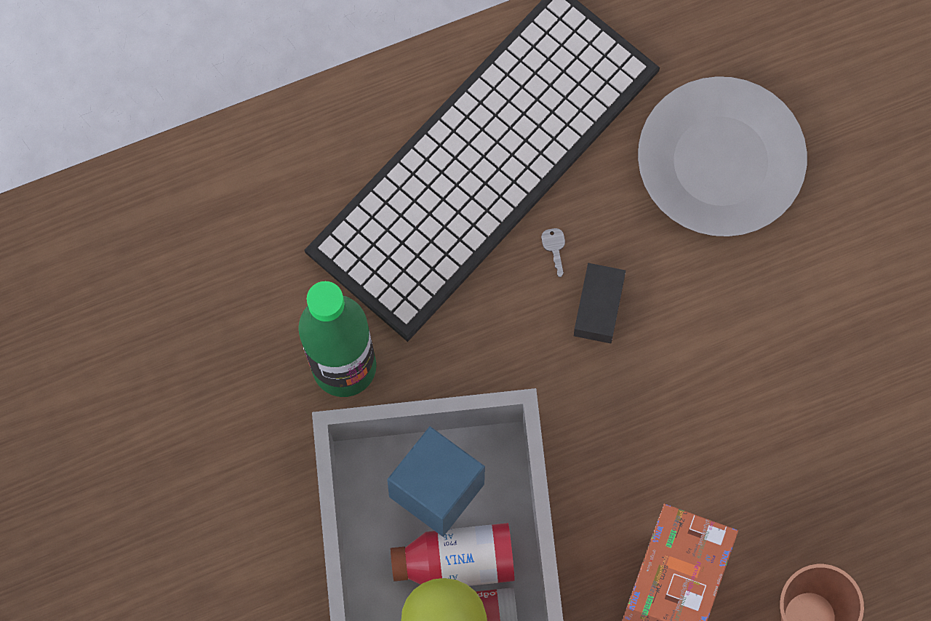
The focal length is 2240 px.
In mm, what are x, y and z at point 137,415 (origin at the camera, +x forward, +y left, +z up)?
(2067, 303, -97)

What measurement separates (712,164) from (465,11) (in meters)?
0.990

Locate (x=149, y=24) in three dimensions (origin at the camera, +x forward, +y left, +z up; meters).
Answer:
(3.045, 0.429, 0.389)

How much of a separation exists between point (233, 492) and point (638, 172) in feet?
1.589

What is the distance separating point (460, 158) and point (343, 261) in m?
0.147

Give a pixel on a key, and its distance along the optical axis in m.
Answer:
(554,246), 2.099 m

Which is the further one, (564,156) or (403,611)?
(564,156)

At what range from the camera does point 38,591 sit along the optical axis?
6.646 feet

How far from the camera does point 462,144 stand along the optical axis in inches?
83.21

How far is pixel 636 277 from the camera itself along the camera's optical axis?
2.094m

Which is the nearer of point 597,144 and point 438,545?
point 438,545

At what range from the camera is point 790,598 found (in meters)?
1.996

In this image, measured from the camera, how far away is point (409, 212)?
209.7 centimetres

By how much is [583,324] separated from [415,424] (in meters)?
0.181

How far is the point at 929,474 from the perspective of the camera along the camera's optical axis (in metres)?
2.040

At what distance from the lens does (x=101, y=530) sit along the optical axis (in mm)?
2039

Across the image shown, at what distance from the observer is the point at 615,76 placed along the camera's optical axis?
2.129 metres

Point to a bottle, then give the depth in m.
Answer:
(457, 556), 1.972 m
